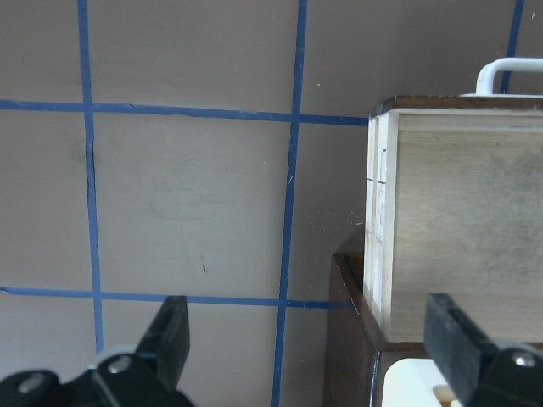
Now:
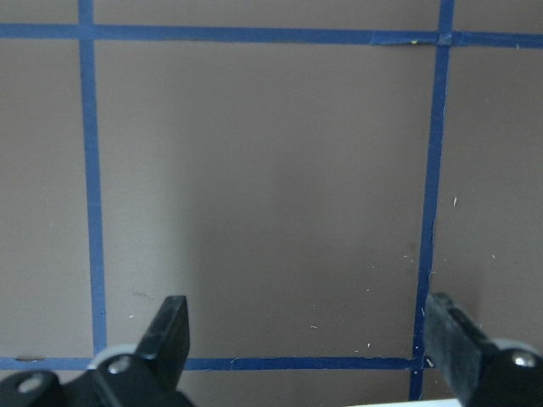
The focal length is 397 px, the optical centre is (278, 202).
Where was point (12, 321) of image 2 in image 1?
[241, 85]
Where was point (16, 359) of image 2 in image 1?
[241, 111]
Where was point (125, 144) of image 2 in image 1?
out of view
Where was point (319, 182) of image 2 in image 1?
out of view
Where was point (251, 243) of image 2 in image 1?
[400, 38]
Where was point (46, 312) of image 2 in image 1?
[264, 79]
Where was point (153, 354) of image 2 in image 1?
on the gripper
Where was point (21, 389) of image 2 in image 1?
on the gripper
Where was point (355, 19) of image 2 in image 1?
out of view
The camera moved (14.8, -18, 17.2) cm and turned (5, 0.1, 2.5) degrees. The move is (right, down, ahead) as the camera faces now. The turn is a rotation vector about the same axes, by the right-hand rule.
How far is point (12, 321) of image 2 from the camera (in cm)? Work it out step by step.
Same point in image 1: (241, 85)
Lens distortion: small
With the camera's turn undone = (241, 85) rotated by (-5, -0.1, -2.5) degrees = (237, 123)
Disparity in x = 237 - 12 = 225 px
Pixels from centre = 237 - 278 = -41 px
Depth = (focal length · move right - pixels from centre · move ahead) / disparity = (397 · 14.8 - (-41) · 17.2) / 225 = (5875.6 - (-705.2)) / 225 = 6580.8 / 225 = 29.2 cm
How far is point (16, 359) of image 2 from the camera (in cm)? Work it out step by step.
Same point in image 1: (241, 111)
Lens distortion: small
With the camera's turn undone = (241, 111) rotated by (-5, -0.1, -2.5) degrees = (238, 148)
Disparity in x = 238 - 16 = 222 px
Pixels from centre = 238 - 278 = -40 px
Depth = (focal length · move right - pixels from centre · move ahead) / disparity = (397 · 14.8 - (-40) · 17.2) / 222 = (5875.6 - (-688)) / 222 = 6563.6 / 222 = 29.6 cm
